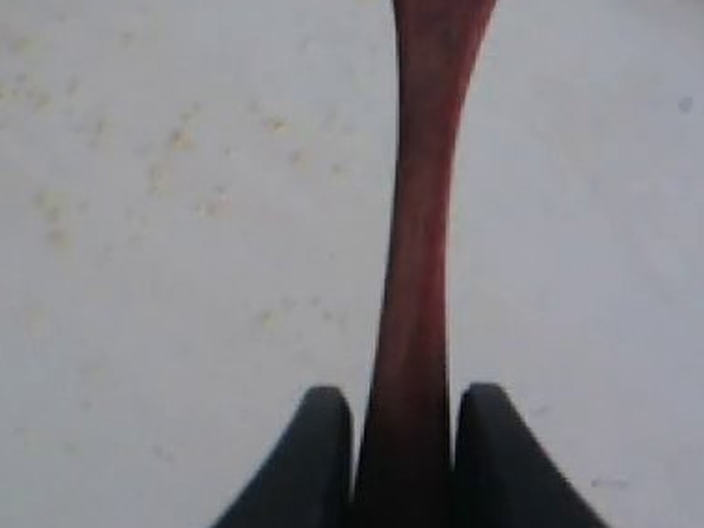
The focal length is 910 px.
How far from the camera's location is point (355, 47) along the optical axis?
24.3 cm

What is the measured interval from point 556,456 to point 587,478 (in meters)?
0.010

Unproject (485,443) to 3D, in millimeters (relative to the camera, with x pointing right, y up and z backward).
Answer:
(15, -19, -100)

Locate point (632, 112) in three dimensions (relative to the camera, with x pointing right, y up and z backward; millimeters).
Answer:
(76, 41, -243)

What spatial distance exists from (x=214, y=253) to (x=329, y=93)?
2.07 inches

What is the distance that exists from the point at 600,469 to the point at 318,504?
17.8cm

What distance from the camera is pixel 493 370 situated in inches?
9.73

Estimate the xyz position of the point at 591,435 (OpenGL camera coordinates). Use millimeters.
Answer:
(65, -46, -248)

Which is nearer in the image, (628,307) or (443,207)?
(443,207)

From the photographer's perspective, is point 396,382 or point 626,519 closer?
point 396,382

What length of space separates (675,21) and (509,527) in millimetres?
196

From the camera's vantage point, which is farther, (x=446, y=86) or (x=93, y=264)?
(x=93, y=264)

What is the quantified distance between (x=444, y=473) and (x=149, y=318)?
157 millimetres

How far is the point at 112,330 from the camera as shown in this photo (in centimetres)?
24.8

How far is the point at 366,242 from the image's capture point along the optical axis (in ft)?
0.806

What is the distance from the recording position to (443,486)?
0.104 metres

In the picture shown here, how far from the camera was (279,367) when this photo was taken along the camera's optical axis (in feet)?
0.813

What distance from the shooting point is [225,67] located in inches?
9.60

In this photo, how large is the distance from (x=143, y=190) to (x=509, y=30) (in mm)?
107

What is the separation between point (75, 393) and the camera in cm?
24.8

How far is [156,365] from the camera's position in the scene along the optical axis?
0.248 meters
